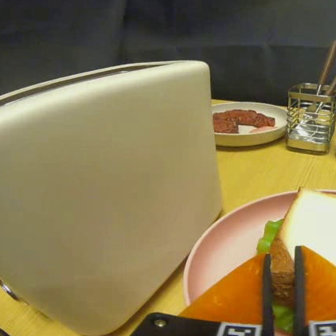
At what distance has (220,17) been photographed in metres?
0.65

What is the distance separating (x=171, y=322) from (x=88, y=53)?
92.2 cm

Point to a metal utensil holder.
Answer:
(311, 117)

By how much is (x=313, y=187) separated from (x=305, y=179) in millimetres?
22

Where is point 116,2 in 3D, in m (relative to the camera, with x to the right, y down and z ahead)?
(-0.277, -0.660, 0.783)

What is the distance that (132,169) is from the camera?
0.15m

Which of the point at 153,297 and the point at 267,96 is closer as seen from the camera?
the point at 153,297

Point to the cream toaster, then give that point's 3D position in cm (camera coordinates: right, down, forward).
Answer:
[87,190], at (-4.2, 1.3, 12.7)

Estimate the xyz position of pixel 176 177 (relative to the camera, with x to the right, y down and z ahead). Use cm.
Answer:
(0.6, 0.7, 18.4)

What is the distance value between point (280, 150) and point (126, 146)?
0.31 metres

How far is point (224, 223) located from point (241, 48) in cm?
63.2

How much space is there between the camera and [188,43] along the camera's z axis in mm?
749

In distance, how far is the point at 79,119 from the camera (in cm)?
11.5

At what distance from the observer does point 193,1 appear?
680 mm

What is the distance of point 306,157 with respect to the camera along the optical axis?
1.130 ft

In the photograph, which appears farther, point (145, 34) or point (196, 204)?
point (145, 34)

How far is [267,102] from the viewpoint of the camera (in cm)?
66.1

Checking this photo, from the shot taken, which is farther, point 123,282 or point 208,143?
point 208,143

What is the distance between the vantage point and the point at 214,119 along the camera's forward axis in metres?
0.50

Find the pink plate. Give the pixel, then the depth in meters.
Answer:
(221, 245), 0.209 meters
